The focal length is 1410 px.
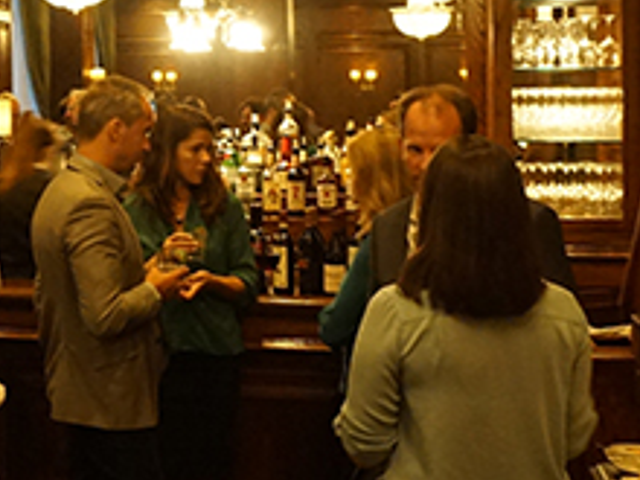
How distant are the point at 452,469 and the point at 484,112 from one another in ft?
11.9

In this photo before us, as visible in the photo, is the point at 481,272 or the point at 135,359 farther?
the point at 135,359

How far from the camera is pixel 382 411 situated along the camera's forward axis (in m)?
2.54

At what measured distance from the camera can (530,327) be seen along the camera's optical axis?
8.29ft

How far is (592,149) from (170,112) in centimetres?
249

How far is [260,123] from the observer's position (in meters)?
8.10

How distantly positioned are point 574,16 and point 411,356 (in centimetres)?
389

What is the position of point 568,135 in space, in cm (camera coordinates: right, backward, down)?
(101, -603, -42)

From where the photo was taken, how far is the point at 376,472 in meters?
3.12

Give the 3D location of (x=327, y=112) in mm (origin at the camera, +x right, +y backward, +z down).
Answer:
(40, -10095, -895)

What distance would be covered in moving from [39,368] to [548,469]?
2587 mm

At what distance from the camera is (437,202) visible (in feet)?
8.19

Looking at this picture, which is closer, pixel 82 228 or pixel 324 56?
pixel 82 228

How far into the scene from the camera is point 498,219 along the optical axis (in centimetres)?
248

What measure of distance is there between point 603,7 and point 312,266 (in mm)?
1866

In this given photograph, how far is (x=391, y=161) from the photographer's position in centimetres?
417

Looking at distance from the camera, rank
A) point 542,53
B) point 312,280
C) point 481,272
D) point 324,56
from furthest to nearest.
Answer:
1. point 324,56
2. point 542,53
3. point 312,280
4. point 481,272

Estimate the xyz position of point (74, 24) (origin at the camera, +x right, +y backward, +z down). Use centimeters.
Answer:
(-191, -1095, -167)

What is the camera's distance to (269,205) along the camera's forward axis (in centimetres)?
538

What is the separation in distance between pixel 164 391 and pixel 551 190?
245 cm

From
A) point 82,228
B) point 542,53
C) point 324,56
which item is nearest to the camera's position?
point 82,228

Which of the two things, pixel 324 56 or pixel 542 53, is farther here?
pixel 324 56

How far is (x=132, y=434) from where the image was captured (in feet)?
11.9
